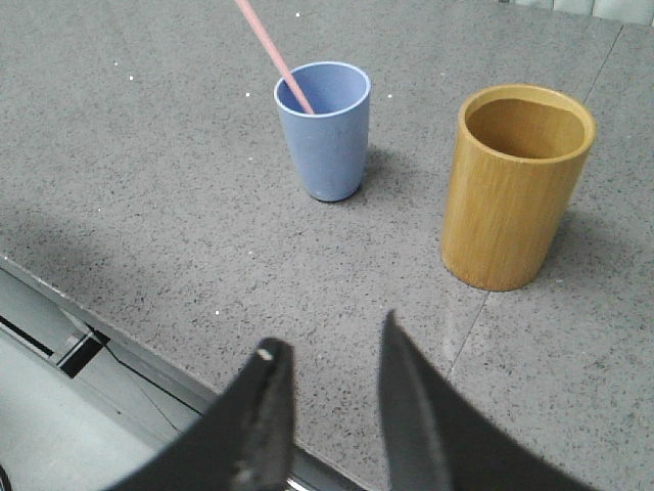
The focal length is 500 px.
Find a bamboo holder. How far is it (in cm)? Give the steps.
Location: (525, 138)
Endpoints: (463, 280), (542, 87)
Span in the image = √((542 − 463)² + (280 − 87)²) = 209 px
True span ≈ 14.9 cm
Distance from the camera = focal length × true span / span in the image = 500 × 14.9 / 209 = 35.6 cm
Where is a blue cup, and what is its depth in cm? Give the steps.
Location: (328, 140)
Endpoints: (322, 62), (322, 201)
Span in the image = 201 − 62 = 139 px
True span ≈ 12.0 cm
Distance from the camera = focal length × true span / span in the image = 500 × 12.0 / 139 = 43.2 cm
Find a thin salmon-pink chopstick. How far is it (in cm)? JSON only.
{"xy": [293, 86], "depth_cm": 42.0}
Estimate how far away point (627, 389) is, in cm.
33.2
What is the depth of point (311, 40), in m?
0.683
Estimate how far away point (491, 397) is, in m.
0.336
